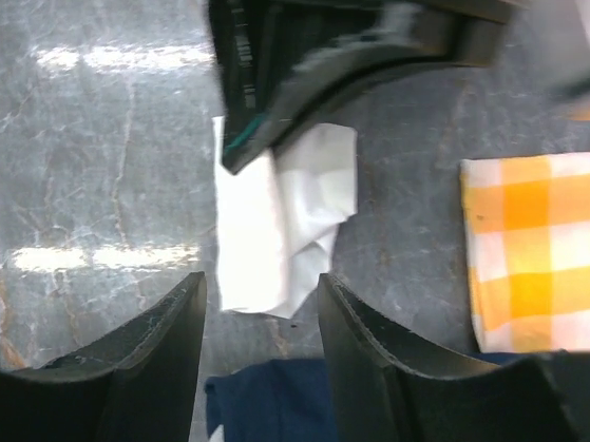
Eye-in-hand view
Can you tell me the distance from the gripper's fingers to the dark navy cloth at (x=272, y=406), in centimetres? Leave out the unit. 9
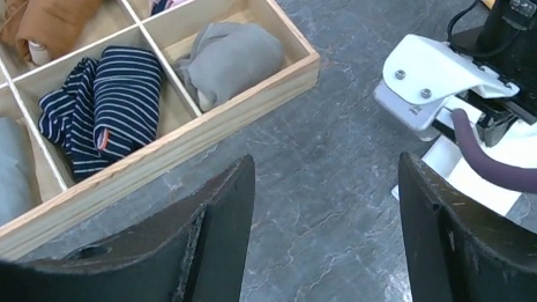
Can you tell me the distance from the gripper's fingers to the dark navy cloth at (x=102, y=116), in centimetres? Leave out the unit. 26
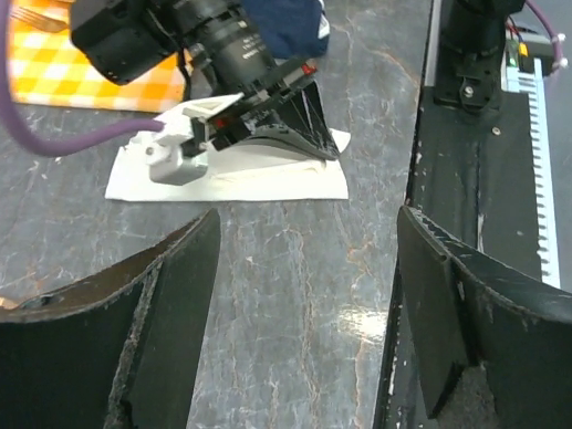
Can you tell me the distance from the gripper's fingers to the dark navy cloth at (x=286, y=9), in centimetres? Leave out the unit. 42
